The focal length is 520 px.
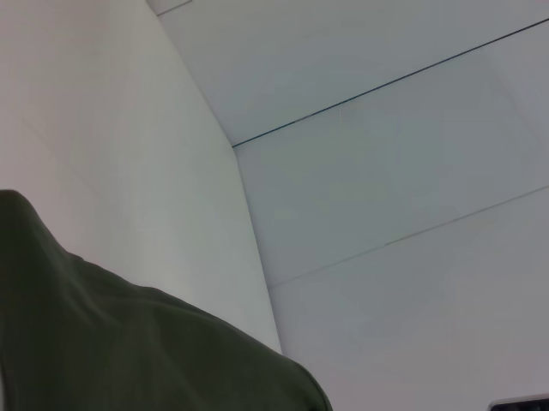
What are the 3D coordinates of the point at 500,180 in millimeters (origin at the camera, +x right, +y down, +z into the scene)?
(445, -55, 1013)

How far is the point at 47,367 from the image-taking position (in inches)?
10.71

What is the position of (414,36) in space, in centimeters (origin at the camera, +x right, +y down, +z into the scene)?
(31.2, -37.0, 112.6)

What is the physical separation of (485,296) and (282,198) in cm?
45.2

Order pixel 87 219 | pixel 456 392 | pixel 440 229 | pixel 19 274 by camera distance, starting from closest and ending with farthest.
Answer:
pixel 19 274 → pixel 87 219 → pixel 456 392 → pixel 440 229

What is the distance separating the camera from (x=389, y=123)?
1.165 meters

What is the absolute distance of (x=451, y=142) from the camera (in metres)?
1.091

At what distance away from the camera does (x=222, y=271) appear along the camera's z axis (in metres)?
0.743

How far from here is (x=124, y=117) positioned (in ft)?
1.885

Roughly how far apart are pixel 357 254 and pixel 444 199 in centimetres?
20.2

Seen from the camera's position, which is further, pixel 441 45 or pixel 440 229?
pixel 441 45

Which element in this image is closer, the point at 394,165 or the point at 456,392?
the point at 456,392

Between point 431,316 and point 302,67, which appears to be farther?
point 302,67

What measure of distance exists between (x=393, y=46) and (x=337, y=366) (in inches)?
26.79

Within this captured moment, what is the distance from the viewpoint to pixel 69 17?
20.55 inches

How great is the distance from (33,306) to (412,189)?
34.99 inches

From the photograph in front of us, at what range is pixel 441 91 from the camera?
1166 millimetres

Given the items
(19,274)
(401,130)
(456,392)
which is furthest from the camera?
(401,130)

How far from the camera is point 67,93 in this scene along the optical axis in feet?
1.485

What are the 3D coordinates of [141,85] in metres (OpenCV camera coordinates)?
(-0.165, -0.161, 0.679)

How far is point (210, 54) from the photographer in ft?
3.350

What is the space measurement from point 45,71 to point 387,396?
0.706m

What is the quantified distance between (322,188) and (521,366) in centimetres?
50.5
